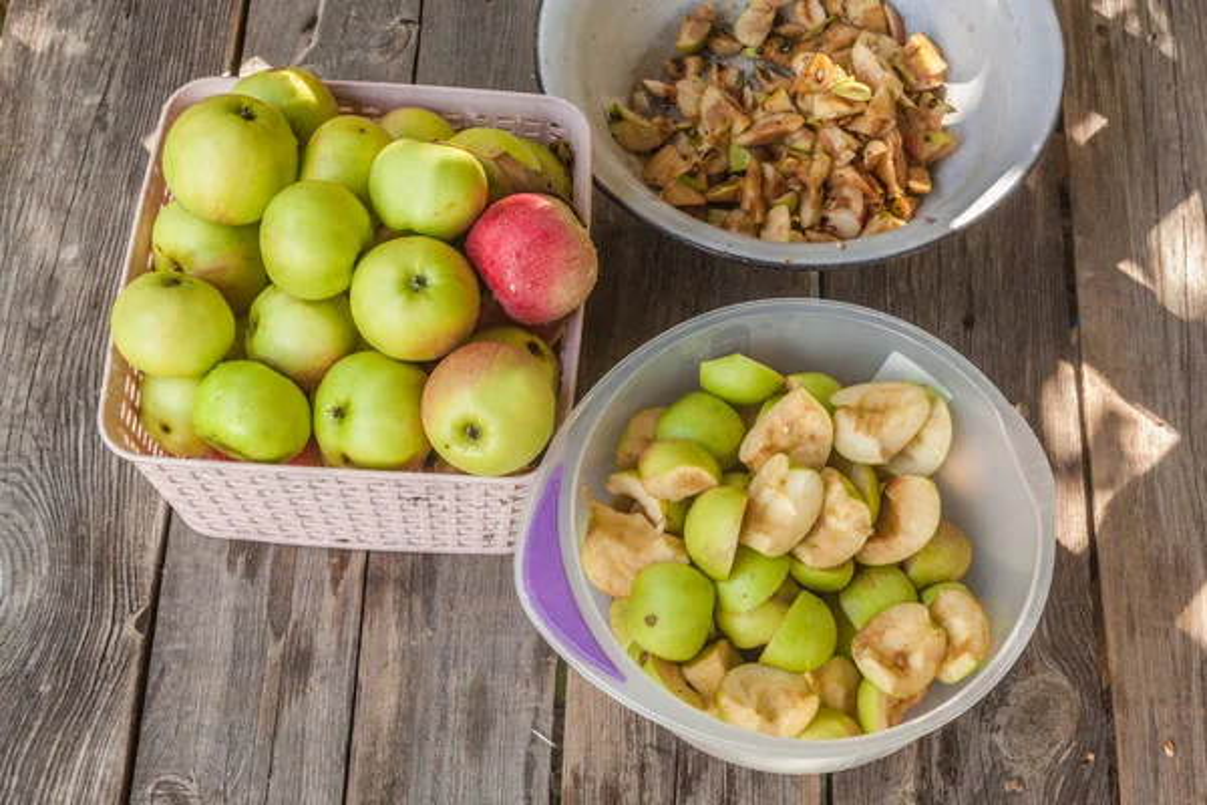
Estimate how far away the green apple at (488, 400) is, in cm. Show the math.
Edge pixels: (420, 408), (556, 408)
Real size ~ 10.6 cm
Size in pixels = 556 - 420 = 136 px
Focal length ~ 1150 px
Depth = focal length * real size / size in pixels = 1150 * 10.6 / 136 = 89.6 cm
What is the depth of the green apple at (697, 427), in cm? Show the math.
Edge pixels: (663, 411), (740, 445)
Real size ~ 7.6 cm
Size in pixels = sqrt((740 - 663)**2 + (445 - 411)**2) = 84 px
Depth = focal length * real size / size in pixels = 1150 * 7.6 / 84 = 104.0 cm
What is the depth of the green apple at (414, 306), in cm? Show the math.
Edge pixels: (349, 299), (481, 299)
Real size ~ 10.2 cm
Size in pixels = 481 - 349 = 132 px
Depth = focal length * real size / size in pixels = 1150 * 10.2 / 132 = 88.9 cm
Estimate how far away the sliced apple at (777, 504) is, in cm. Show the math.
Edge pixels: (802, 465), (756, 552)
Real size ~ 8.2 cm
Size in pixels = sqrt((802 - 756)**2 + (552 - 465)**2) = 98 px
Depth = focal length * real size / size in pixels = 1150 * 8.2 / 98 = 96.2 cm
